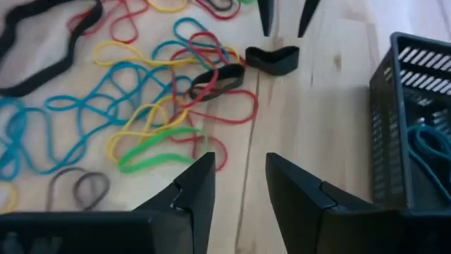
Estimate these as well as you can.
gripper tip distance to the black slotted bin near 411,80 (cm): 21.7
